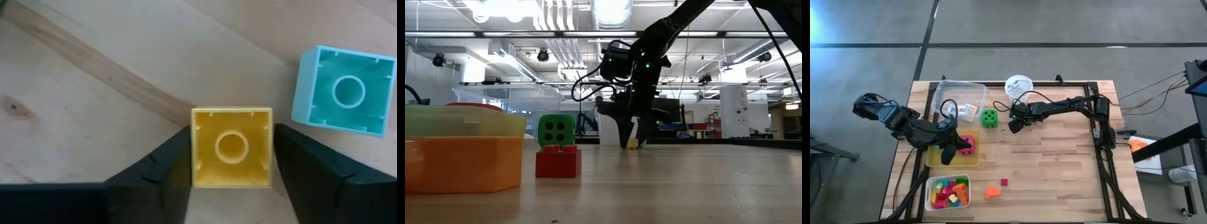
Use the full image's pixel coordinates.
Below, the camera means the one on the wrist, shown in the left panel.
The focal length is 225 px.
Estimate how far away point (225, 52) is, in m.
0.112
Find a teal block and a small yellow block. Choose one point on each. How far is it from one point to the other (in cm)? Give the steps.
Teal block: pixel (346, 89), depth ≈ 9.2 cm
Small yellow block: pixel (230, 157), depth ≈ 9.8 cm
Difference in the image plane ≈ 5.6 cm
Depth difference = 9.8 - 9.2 = 0.6 cm
Straight-line distance = √(difference in the image plane² + depth difference²) = √(5.6² + 0.6²) = 5.6 cm
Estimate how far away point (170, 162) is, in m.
0.069
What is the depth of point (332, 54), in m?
0.089
